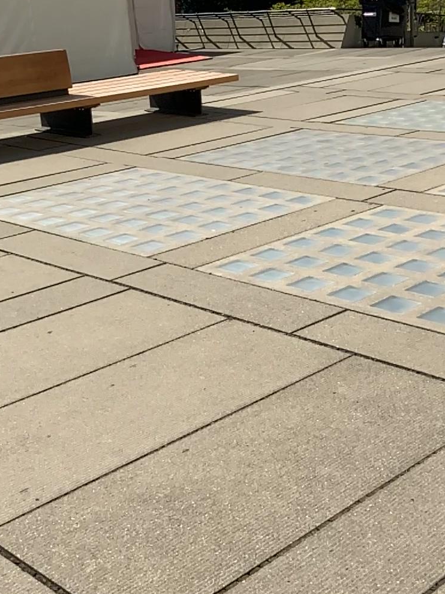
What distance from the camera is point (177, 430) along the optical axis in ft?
11.1

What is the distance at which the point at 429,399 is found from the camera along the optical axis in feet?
11.5

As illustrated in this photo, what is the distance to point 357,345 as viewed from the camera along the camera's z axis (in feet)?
13.5

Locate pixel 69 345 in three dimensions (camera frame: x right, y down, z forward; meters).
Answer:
(-0.67, 0.21, 4.27)

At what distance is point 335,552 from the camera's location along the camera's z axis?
2589 mm

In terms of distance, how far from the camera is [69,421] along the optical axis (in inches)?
138

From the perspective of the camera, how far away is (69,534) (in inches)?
110

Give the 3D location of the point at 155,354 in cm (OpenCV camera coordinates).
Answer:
(-28, 24, 410)

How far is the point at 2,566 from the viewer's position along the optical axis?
2664 millimetres

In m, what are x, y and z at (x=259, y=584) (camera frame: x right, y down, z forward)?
(0.10, 0.75, 2.48)

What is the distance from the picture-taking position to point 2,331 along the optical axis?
15.0 ft

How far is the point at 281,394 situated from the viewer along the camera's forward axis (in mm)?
3623
